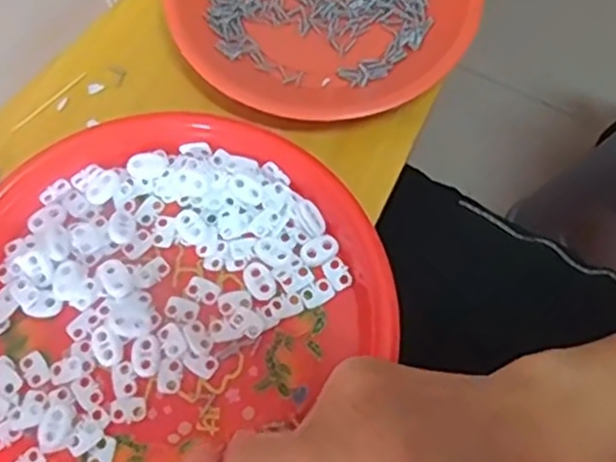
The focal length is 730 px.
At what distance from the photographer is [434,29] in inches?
18.16

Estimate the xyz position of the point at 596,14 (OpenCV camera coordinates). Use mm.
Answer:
(448, -337, 1117)

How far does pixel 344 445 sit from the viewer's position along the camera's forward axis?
240 mm

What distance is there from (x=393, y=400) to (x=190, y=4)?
29.9 cm

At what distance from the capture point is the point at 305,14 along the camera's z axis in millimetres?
470

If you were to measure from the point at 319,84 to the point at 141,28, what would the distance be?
121mm

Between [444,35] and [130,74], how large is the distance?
19.9 cm

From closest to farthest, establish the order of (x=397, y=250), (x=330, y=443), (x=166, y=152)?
(x=330, y=443) → (x=166, y=152) → (x=397, y=250)

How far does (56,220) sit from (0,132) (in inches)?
2.93

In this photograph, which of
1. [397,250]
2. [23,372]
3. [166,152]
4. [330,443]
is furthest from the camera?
[397,250]

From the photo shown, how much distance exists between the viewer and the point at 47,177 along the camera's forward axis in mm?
423

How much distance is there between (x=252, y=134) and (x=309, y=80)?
63 mm

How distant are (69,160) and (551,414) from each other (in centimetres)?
29.5

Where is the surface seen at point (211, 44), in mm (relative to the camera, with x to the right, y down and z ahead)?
(-60, -116, 449)

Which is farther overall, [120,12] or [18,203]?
[120,12]

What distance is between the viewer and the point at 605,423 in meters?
0.28

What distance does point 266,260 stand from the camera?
41.1 cm

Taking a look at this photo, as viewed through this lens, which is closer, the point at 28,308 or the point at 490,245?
the point at 28,308

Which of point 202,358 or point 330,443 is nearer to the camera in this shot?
point 330,443

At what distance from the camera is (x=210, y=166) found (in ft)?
1.39

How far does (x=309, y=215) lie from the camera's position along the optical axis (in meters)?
0.42

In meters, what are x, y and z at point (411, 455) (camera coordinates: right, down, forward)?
(0.033, 0.072, 0.237)

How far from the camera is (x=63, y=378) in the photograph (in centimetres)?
39.2
